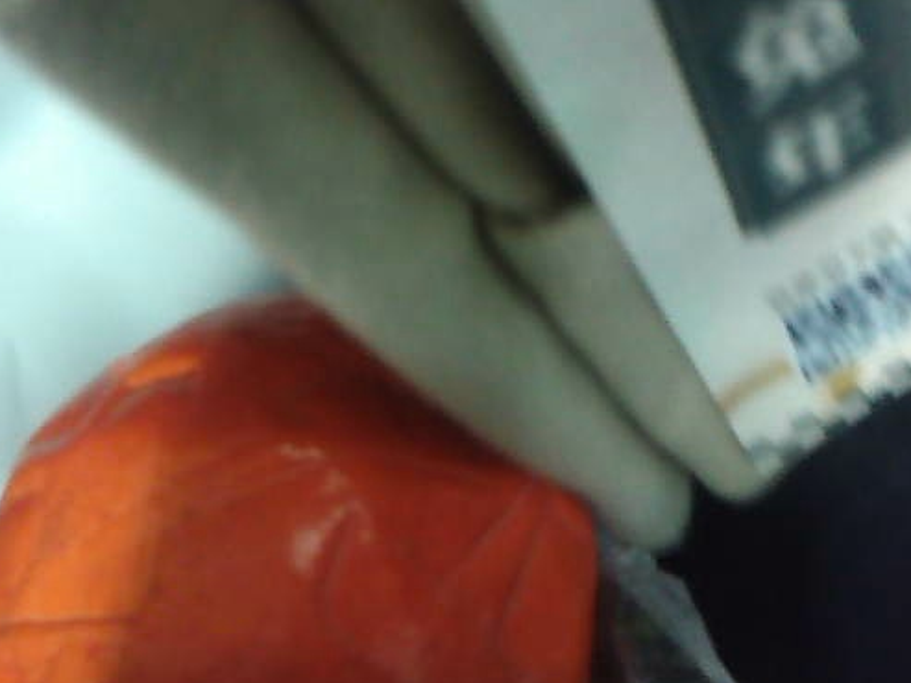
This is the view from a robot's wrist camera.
What vertical offset, in the gripper frame, lies between the orange and the gripper's approach axis?
22 mm up
Looking at this photo, what's the depth of the orange?
74 mm
